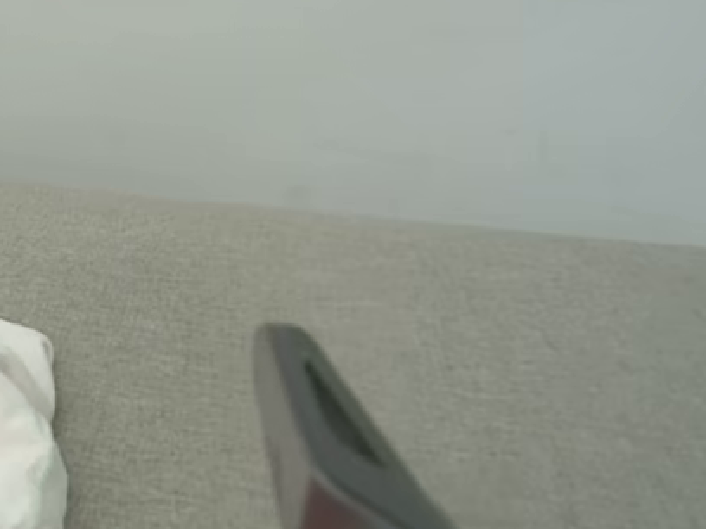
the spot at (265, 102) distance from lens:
57.0 cm
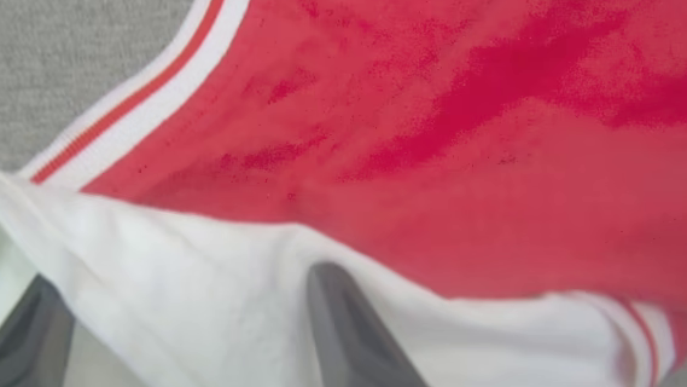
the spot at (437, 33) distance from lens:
17.9 cm
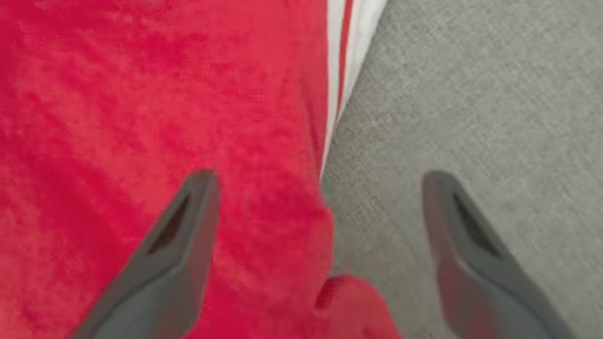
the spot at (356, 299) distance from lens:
15.9 cm
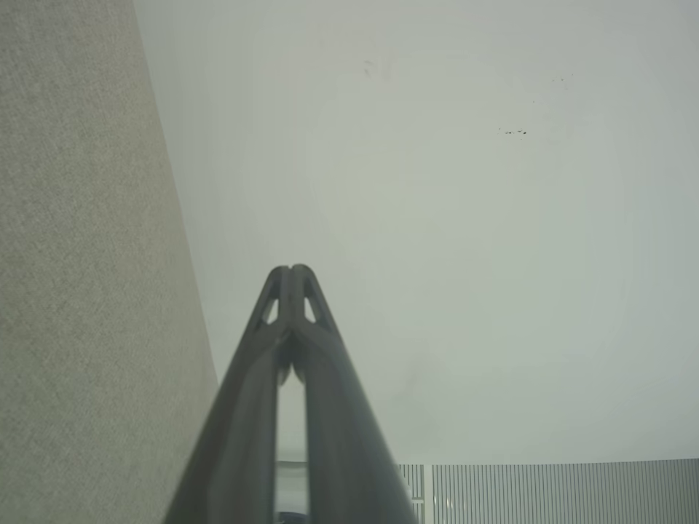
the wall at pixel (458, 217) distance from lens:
69.5 cm
